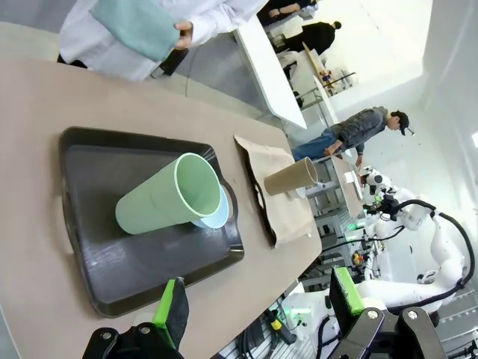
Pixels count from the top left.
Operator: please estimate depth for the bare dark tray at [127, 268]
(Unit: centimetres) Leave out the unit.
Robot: 38.7
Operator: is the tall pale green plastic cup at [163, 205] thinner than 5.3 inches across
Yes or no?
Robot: Yes
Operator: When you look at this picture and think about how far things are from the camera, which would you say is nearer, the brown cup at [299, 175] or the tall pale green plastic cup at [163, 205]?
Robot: tall pale green plastic cup
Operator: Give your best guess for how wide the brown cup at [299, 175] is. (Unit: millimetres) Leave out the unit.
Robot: 69
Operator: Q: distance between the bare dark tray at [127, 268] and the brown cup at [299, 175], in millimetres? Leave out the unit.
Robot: 570
